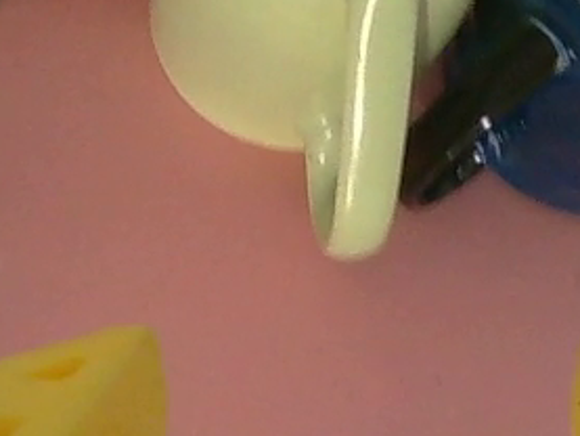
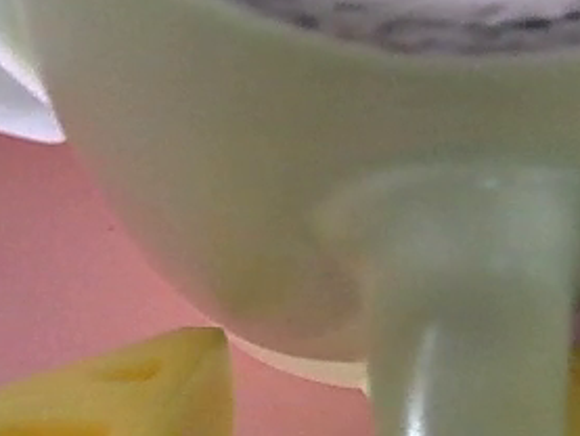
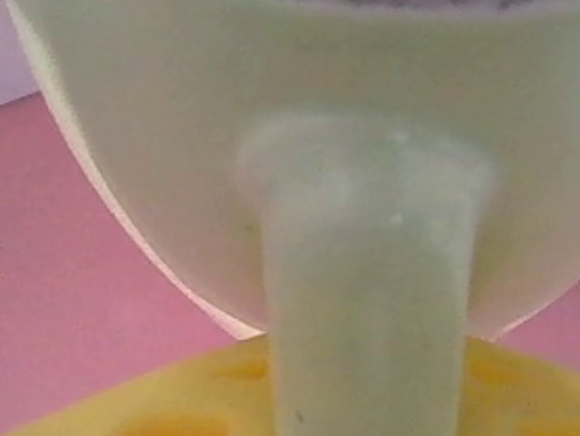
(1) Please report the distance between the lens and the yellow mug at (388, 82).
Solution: 44 millimetres
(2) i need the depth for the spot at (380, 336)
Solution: 55 millimetres
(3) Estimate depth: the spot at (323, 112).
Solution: 47 millimetres
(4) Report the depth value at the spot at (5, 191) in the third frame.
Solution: 202 millimetres
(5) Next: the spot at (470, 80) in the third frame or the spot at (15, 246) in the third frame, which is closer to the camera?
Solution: the spot at (470, 80) in the third frame
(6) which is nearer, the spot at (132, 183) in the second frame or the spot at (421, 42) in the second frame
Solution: the spot at (421, 42) in the second frame
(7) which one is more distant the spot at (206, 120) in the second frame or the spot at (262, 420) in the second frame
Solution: the spot at (262, 420) in the second frame
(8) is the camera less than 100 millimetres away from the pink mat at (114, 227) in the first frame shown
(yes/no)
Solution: no
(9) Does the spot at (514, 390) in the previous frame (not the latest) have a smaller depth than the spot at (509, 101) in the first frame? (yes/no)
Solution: yes
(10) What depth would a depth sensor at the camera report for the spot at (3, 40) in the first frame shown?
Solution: 224 millimetres
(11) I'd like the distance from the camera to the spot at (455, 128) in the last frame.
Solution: 47 millimetres
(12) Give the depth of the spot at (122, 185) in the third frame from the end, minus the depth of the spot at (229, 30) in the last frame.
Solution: 175 millimetres
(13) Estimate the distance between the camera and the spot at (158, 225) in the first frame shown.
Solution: 219 millimetres
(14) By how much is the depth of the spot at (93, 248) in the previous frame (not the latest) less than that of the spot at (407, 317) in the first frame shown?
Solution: 79 millimetres
